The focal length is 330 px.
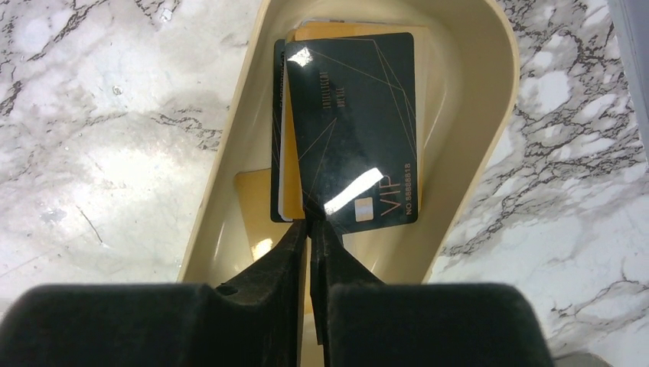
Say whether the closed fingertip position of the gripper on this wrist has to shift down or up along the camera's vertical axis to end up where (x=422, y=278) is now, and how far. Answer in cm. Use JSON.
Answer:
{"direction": "down", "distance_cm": 2.3}

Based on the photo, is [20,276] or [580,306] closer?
[20,276]

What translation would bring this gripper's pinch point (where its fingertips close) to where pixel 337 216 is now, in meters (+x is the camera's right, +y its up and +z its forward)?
(0.012, 0.005, -0.002)

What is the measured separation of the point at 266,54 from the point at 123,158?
0.270 ft

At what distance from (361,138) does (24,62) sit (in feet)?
0.47

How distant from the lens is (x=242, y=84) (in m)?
0.14

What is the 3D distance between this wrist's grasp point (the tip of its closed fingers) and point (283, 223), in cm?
2.3

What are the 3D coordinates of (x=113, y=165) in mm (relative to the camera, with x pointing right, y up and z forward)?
(-100, 9, 154)

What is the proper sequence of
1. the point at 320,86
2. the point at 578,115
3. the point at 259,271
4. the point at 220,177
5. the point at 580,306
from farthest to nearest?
the point at 580,306 → the point at 578,115 → the point at 220,177 → the point at 320,86 → the point at 259,271

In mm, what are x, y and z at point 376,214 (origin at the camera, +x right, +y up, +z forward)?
(22, -13, 149)

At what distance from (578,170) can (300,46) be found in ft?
0.58

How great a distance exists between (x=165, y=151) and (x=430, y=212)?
128mm

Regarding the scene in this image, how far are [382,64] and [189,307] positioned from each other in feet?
0.41

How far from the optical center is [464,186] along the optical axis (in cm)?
14.1

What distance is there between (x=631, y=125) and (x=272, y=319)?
0.24 m

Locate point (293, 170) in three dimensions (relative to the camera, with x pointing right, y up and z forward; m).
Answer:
(-0.014, 0.007, 0.141)

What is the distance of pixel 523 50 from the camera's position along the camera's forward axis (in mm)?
168

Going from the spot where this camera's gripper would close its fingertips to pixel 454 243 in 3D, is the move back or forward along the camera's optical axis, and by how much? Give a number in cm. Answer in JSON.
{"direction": "forward", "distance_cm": 4.5}

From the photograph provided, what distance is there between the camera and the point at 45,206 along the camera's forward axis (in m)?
0.15

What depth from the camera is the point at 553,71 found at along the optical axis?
0.569 feet

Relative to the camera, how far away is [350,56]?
13.3 centimetres

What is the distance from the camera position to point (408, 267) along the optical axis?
0.16 metres

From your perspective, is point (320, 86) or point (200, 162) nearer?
point (320, 86)

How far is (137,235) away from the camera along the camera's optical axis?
0.17 metres

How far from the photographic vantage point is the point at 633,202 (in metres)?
0.21

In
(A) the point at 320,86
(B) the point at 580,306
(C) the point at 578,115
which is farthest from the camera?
(B) the point at 580,306

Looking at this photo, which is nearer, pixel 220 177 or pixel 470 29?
pixel 470 29
